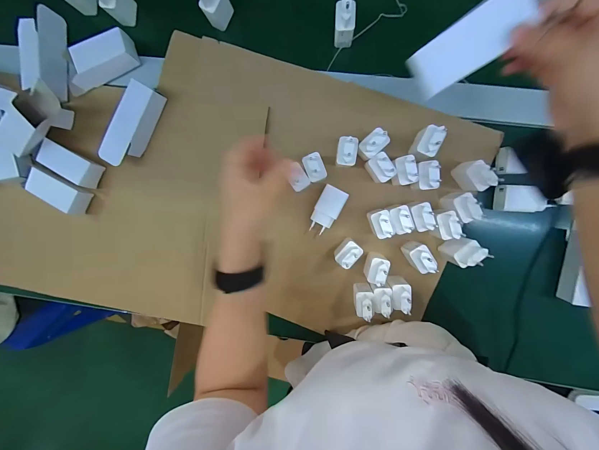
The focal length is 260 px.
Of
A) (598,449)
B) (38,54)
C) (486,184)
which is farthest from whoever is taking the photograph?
(38,54)

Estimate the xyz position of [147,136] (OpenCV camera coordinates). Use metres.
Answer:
(-0.252, -0.147, 0.427)

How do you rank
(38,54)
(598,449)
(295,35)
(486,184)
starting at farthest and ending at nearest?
(295,35) → (38,54) → (486,184) → (598,449)

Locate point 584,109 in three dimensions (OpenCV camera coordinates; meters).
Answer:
(0.225, -0.091, 0.204)

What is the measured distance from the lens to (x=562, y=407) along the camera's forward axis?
0.546 feet

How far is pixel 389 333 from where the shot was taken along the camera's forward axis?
14.25 inches

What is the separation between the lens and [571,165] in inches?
9.03

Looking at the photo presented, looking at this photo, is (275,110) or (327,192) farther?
(275,110)

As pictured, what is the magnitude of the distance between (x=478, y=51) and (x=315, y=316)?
1.328ft

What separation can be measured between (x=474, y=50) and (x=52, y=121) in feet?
1.89

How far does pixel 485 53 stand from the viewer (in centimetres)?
22.2

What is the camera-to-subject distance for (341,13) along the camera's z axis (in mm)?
355

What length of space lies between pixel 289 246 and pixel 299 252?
0.066 ft

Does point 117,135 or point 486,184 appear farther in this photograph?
point 117,135

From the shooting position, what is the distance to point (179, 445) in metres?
0.21

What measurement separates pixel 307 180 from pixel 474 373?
11.18 inches

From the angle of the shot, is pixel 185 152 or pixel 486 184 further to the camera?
pixel 185 152

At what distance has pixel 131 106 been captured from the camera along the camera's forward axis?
0.40 metres

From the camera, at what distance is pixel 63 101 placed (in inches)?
16.85

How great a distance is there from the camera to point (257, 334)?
32.7 centimetres

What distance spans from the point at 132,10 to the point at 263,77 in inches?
9.63

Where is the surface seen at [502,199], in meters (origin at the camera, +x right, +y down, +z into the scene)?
(0.306, -0.039, 0.387)

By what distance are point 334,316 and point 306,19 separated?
77.4 centimetres
